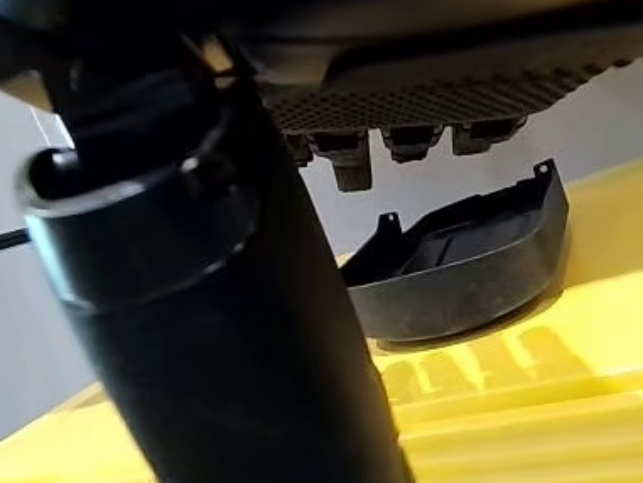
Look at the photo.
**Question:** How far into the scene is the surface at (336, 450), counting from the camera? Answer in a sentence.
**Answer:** The distance between the camera and the surface at (336, 450) comes out to 0.065 meters.

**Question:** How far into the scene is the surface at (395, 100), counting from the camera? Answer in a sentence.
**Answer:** The distance between the camera and the surface at (395, 100) comes out to 0.071 meters.

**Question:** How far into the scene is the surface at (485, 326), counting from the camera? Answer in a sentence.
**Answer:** The distance between the camera and the surface at (485, 326) comes out to 0.225 meters.

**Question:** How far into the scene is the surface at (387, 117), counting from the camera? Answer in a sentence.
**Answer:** The distance between the camera and the surface at (387, 117) comes out to 0.078 meters.

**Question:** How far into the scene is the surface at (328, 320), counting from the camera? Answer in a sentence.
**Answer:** The distance between the camera and the surface at (328, 320) comes out to 0.065 meters.

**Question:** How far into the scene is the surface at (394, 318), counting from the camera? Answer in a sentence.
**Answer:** The distance between the camera and the surface at (394, 318) comes out to 0.245 meters.

